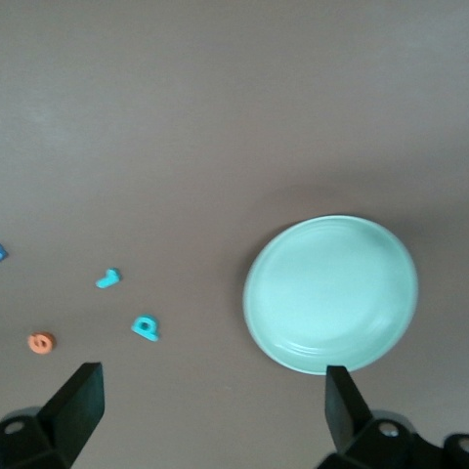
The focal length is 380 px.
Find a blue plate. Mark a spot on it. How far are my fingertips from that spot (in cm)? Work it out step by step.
Where the fingertips would meet: at (217, 373), depth ~ 16.4 cm
Blue plate: at (332, 285), depth ~ 45.3 cm
Forward = object depth - fingertip depth = 45.3 - 16.4 = 28.9 cm
Right of the fingertips ~ 11.8 cm
Down from the fingertips ~ 0.0 cm
Distance = sqrt(forward**2 + right**2 + down**2) = sqrt(28.9**2 + 11.8**2 + 0.0**2) = 31.2 cm
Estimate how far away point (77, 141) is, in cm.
40.4
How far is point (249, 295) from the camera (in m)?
0.432
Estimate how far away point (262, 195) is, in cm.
42.7
